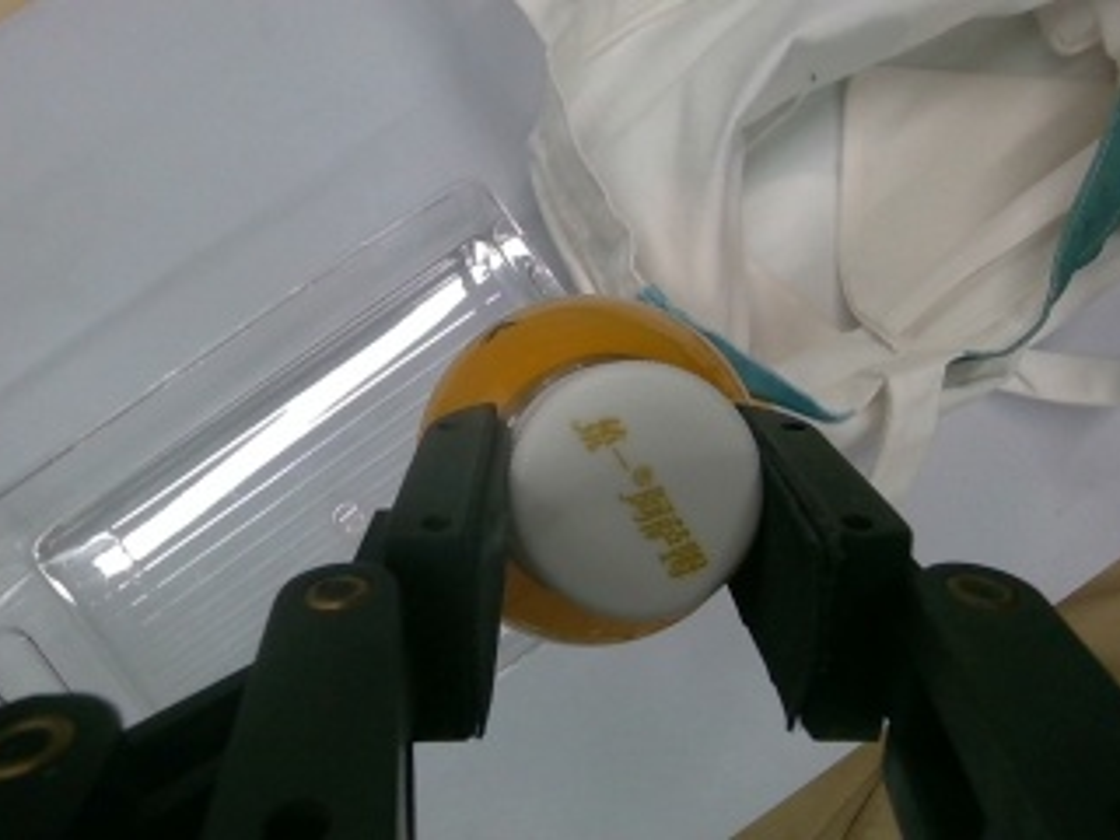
In terms of the image's left and right, which way does the bag at 869,180 go to reach the white cap at 631,442?
(A) right
(B) left
Answer: (B) left
Is the white cap at 631,442 too wide for the jaws at an opening of 4.6 centimetres?
(A) No
(B) Yes
Answer: (A) No
would the bag at 869,180 travel farther from the camera or closer to it on its way to the white cap at 631,442?
(A) closer
(B) farther
Answer: (A) closer
can you tell me if the bag at 869,180 is down or up from the white cap at 631,442 in the picture?
(A) down
(B) up
Answer: (B) up
